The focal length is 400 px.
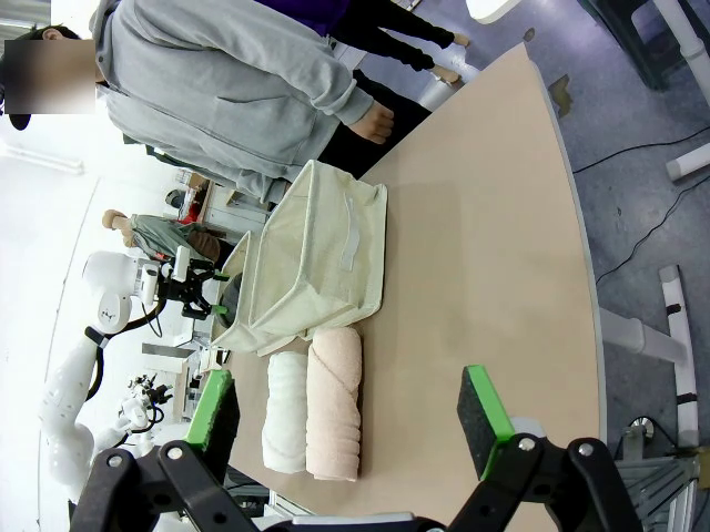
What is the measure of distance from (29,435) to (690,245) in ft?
18.263

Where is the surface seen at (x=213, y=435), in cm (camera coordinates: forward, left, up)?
(10.9, 4.3, -4.8)

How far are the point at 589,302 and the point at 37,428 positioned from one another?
5.191 meters

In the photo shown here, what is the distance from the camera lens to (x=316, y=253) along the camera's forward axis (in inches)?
21.11

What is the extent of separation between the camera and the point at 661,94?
96.3 cm

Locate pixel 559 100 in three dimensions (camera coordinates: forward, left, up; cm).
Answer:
(137.2, -82.1, 70.3)

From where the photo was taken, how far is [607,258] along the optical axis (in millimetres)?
1103

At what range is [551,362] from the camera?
12.35 inches

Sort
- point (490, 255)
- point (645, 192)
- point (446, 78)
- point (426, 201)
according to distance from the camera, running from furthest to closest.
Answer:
1. point (446, 78)
2. point (645, 192)
3. point (426, 201)
4. point (490, 255)

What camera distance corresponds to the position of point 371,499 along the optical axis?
47.7 cm

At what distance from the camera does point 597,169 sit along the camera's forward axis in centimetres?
118.5

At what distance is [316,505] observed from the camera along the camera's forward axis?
593 mm

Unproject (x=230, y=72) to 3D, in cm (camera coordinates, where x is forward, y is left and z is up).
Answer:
(64.7, 23.0, 36.9)

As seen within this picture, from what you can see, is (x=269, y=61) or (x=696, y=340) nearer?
(x=269, y=61)

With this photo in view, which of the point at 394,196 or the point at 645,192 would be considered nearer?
the point at 394,196

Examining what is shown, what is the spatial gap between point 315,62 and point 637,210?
3.452ft

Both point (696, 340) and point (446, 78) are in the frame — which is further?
point (446, 78)

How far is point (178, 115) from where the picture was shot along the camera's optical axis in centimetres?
69.7

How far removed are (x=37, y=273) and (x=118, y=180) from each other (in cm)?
194.6

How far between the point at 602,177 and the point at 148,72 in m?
1.343

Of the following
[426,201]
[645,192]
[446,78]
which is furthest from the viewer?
[446,78]

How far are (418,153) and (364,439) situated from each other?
0.422m

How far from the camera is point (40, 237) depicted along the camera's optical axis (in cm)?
428.5
